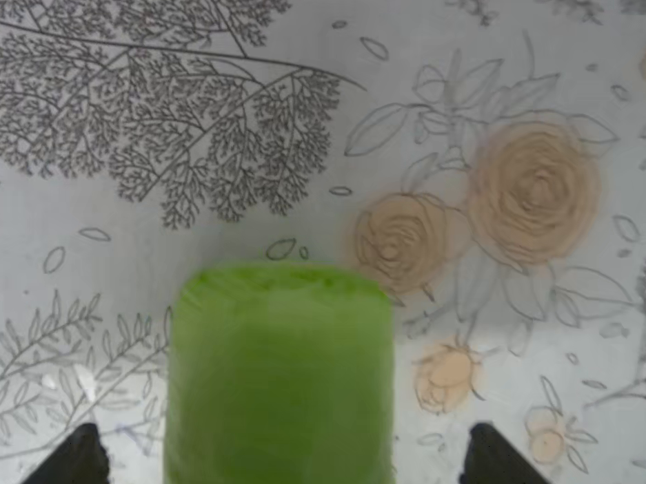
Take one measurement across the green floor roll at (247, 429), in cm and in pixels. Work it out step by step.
Actual span ≈ 4.5 cm
Edge pixels: (164, 429), (392, 429)
Span in the image = 392 - 164 = 228 px
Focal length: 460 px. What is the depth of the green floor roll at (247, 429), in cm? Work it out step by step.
Depth = focal length × actual span / span in the image = 460 × 4.5 / 228 = 9.1 cm
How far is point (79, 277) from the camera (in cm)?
12.2
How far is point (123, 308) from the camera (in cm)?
12.3
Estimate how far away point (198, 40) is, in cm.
12.0
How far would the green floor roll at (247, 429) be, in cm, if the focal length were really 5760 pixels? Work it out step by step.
Depth = focal length × actual span / span in the image = 5760 × 4.5 / 228 = 113.7 cm
